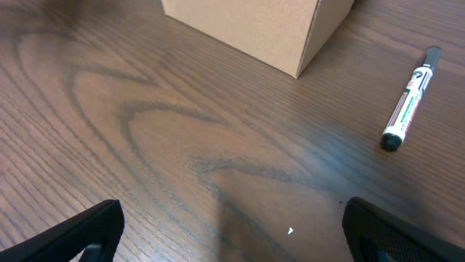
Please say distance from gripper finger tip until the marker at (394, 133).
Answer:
6.6 inches
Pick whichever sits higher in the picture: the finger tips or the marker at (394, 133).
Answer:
the marker at (394, 133)
